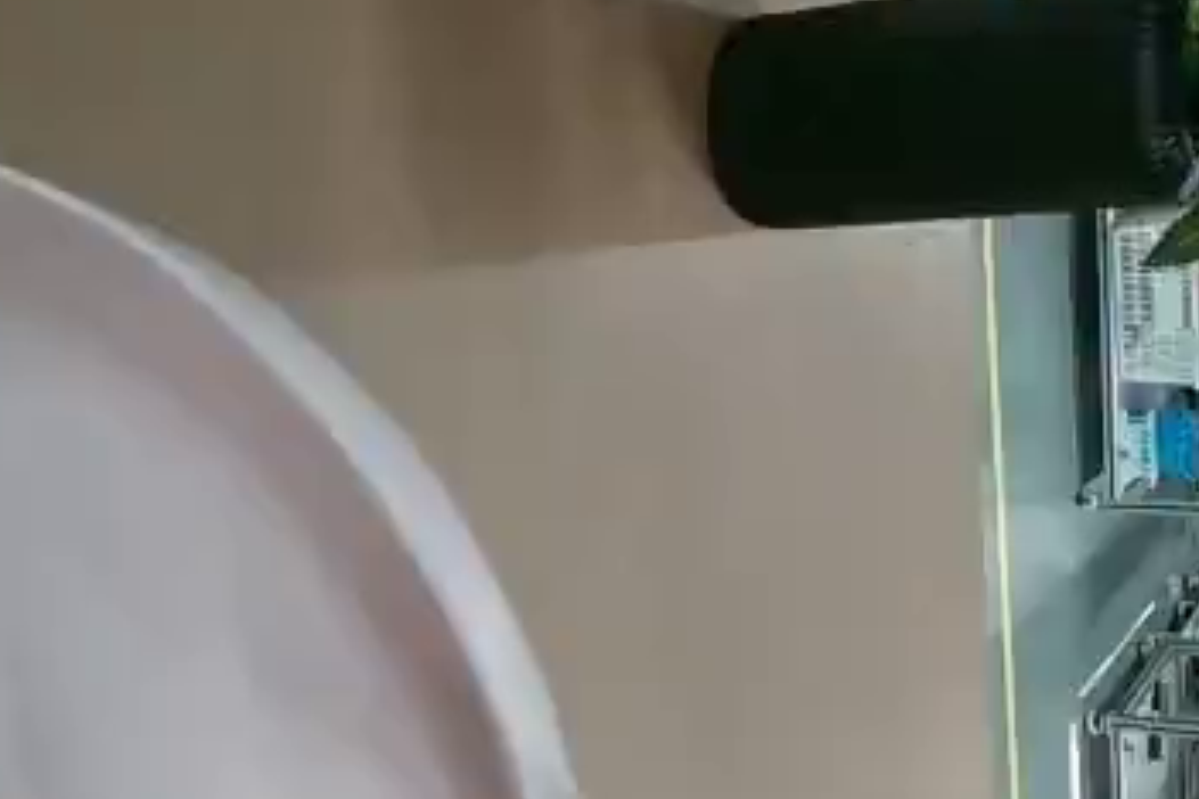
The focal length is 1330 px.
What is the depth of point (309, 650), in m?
0.15
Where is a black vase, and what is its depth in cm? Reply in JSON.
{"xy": [1026, 93], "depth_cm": 49.9}
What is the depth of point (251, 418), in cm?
14.5
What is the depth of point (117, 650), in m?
0.16
